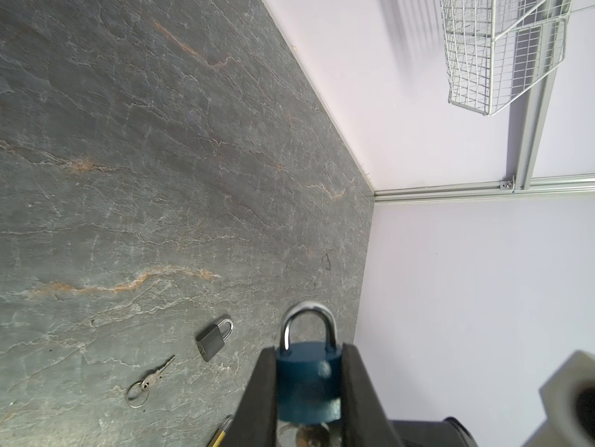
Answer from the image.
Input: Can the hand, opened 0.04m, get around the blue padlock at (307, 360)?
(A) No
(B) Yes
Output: B
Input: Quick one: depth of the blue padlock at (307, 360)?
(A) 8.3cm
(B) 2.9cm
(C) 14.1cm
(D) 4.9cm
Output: A
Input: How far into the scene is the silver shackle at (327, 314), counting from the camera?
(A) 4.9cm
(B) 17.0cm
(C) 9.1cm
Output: C
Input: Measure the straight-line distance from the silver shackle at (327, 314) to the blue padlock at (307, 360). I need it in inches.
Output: 0.6in
